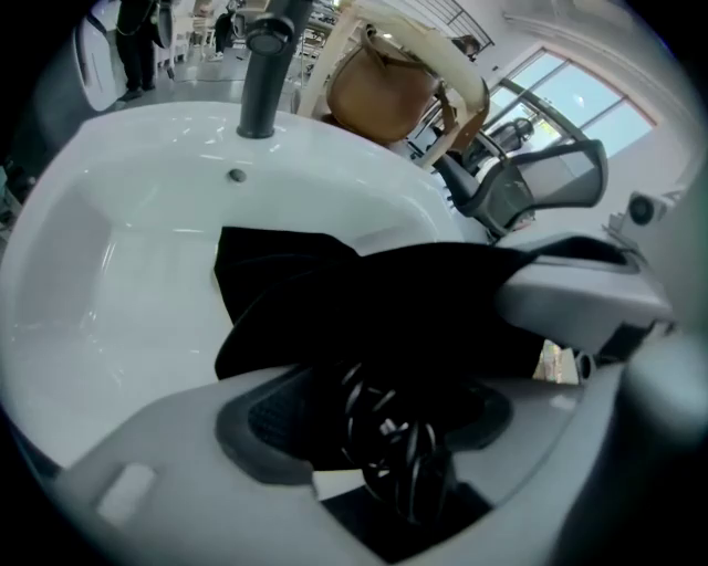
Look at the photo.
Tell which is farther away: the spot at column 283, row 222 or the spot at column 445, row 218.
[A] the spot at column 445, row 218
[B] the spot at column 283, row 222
A
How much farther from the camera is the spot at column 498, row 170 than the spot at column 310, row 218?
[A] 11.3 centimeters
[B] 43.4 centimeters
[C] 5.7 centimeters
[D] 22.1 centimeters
D
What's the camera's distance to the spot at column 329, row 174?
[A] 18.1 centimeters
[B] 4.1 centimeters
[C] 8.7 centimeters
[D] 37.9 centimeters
A
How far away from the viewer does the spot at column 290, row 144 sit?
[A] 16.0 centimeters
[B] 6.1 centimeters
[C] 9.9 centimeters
A
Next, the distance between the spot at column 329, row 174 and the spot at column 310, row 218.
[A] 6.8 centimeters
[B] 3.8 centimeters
A
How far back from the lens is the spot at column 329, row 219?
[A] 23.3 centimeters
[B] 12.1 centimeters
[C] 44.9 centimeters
A
